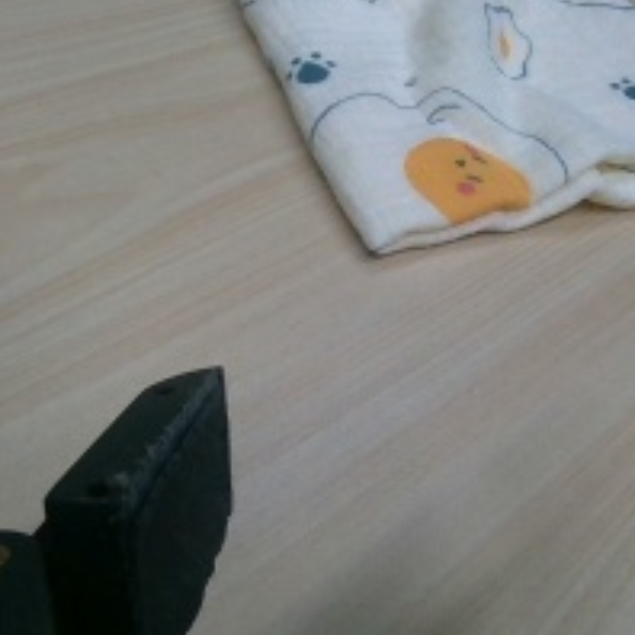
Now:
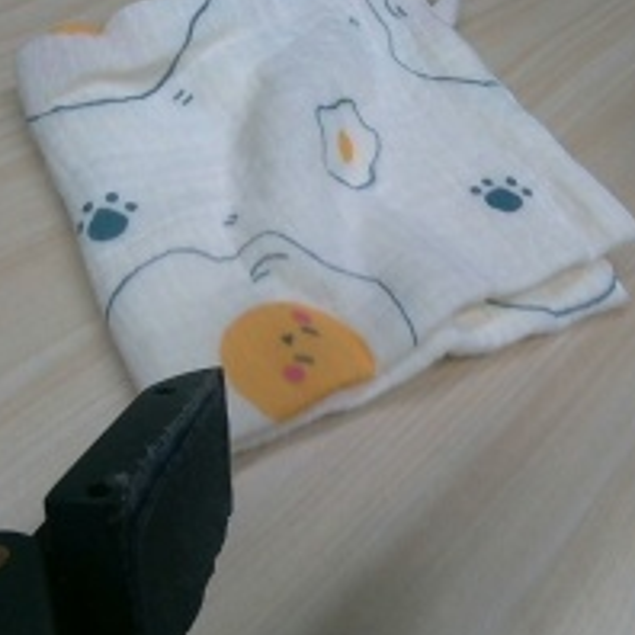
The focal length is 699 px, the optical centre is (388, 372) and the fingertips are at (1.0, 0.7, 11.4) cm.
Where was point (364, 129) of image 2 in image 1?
[518, 36]
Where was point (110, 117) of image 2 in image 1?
[314, 2]
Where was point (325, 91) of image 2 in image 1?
out of view
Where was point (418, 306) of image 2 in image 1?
[571, 151]
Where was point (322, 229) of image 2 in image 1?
[488, 93]
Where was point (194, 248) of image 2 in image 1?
[382, 94]
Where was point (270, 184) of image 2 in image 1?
[446, 54]
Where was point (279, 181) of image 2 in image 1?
[454, 51]
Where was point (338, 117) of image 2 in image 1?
[500, 19]
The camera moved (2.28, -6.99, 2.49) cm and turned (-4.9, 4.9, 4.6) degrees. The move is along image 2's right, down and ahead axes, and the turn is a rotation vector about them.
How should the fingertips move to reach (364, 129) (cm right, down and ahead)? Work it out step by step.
Match in image 1: (518, 36)
Lens distortion: small
Without the rotation = (518, 36) rotated by (4.9, -4.9, -4.6) degrees = (431, -44)
Shift in y = -44 - 129 = -173 px
Pixels from centre = -44 - 372 = -416 px
Depth = (focal length * move down - pixels from centre * move ahead) / shift = (699 * (-6.99) - (-416) * 2.49) / (-173) = (-4886.01 - (-1035.84)) / (-173) = -3850.17 / (-173) = 22.3 cm
Right of the camera = (x - centre x) * depth / focal length = (364 - 388) * 22.3 / 699 = -0.8 cm
Down from the camera = (y - centre y) * depth / focal length = (129 - 372) * 22.3 / 699 = -7.8 cm
From the fingertips = (right, down, depth) - fingertips = (-0.8, -7.8, 22.3) - (1.0, 0.7, 11.4) = (-1.8, -8.5, 10.9) cm
Between the fingers? no
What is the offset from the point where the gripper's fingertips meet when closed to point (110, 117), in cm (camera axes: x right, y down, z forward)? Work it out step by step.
Match in image 1: (314, 2)
Lens distortion: small
Without the rotation = (314, 2) rotated by (4.9, -4.9, -4.6) degrees = (213, -75)
Shift in y = -75 - 117 = -192 px
Pixels from centre = -75 - 372 = -447 px
Depth = (focal length * move down - pixels from centre * move ahead) / shift = (699 * (-6.99) - (-447) * 2.49) / (-192) = (-4886.01 - (-1113.03)) / (-192) = -3772.98 / (-192) = 19.7 cm
Right of the camera = (x - centre x) * depth / focal length = (110 - 388) * 19.7 / 699 = -7.8 cm
Down from the camera = (y - centre y) * depth / focal length = (117 - 372) * 19.7 / 699 = -7.2 cm
From the fingertips = (right, down, depth) - fingertips = (-7.8, -7.2, 19.7) - (1.0, 0.7, 11.4) = (-8.8, -7.9, 8.3) cm
Between the fingers? no
